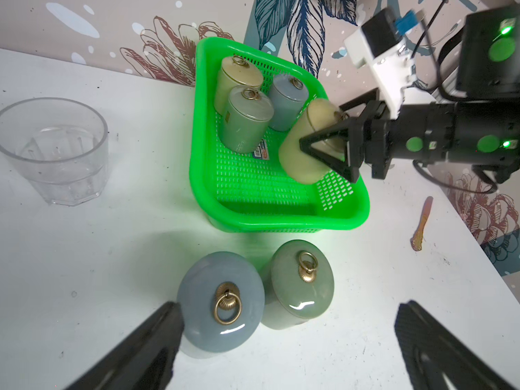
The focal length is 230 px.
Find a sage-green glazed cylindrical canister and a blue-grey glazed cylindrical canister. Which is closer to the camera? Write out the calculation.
Sage-green glazed cylindrical canister: at (250, 110), depth ≈ 37.2 cm
Blue-grey glazed cylindrical canister: at (220, 291), depth ≈ 20.4 cm
Depths: 20.4 < 37.2
Closer to the camera: blue-grey glazed cylindrical canister
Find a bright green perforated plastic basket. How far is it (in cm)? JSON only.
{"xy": [250, 198], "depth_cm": 38.7}
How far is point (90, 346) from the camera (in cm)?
21.8
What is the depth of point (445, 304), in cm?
44.8
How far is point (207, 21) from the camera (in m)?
0.448
